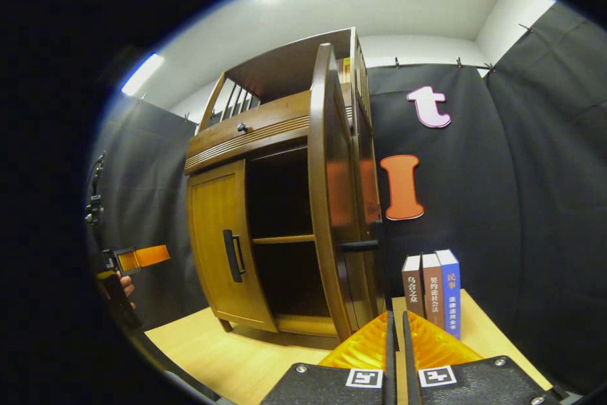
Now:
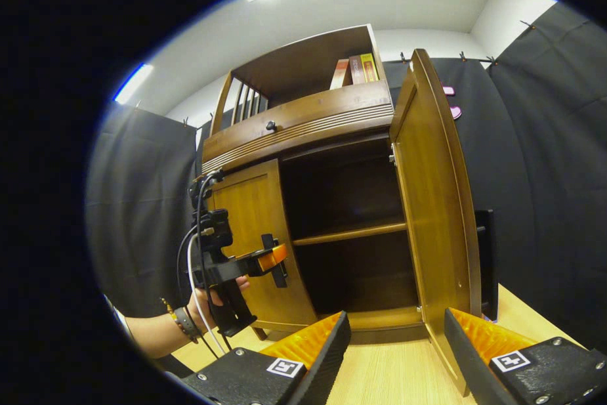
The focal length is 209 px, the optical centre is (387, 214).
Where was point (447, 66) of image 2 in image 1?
[441, 72]
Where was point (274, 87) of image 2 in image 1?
[268, 87]
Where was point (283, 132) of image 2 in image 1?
[253, 133]
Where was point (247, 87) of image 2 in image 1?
[239, 87]
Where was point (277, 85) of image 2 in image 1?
[271, 85]
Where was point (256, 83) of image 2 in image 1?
[249, 83]
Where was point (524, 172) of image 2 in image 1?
[514, 185]
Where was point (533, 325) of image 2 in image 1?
[496, 348]
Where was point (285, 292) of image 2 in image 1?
[242, 287]
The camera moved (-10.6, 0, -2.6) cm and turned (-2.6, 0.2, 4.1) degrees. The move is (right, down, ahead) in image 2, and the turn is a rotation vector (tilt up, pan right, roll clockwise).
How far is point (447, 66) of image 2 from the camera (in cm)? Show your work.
Match in image 1: (441, 72)
Lens distortion: too large to triangulate
Depth ≈ 89.4 cm
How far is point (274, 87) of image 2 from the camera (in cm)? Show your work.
Match in image 1: (268, 87)
Lens distortion: too large to triangulate
Depth ≈ 72.6 cm
